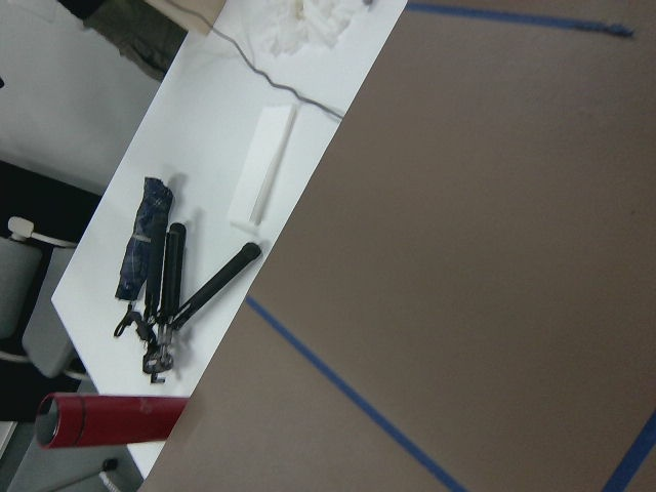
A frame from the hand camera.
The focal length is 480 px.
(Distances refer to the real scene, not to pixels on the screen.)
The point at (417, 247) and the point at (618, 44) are 23.9 cm apart.
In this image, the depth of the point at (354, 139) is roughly 54.7 cm.
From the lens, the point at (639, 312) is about 33.4 cm away.
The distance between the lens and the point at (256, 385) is 52.8 cm.
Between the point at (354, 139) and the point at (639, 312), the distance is 33.1 cm.
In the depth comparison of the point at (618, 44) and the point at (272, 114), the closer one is the point at (618, 44).
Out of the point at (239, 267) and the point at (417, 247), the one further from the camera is the point at (239, 267).
